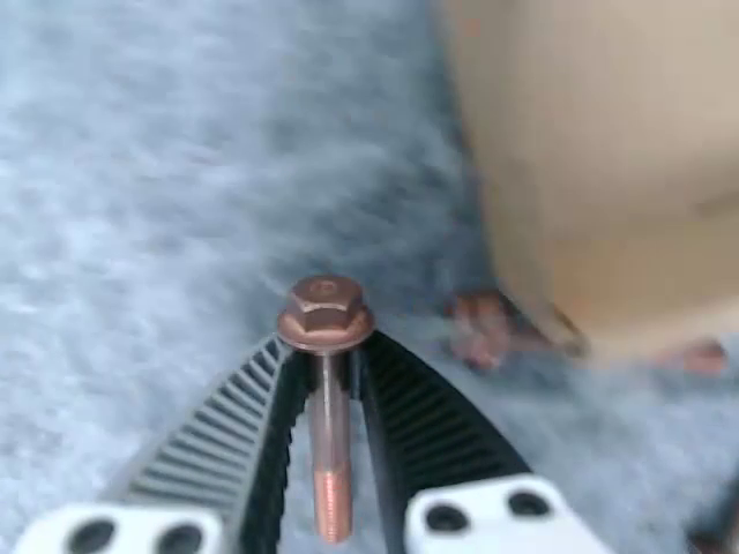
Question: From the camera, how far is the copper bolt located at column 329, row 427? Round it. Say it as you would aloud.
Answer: twelve centimetres

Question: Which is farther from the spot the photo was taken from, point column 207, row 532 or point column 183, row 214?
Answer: point column 183, row 214

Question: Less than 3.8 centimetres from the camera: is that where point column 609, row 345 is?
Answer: no

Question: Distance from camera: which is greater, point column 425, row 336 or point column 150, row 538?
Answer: point column 425, row 336

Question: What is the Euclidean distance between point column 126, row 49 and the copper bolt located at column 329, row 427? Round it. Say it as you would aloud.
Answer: ten centimetres

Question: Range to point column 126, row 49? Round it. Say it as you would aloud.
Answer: twelve centimetres

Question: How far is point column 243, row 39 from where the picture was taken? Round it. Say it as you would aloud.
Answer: twelve centimetres

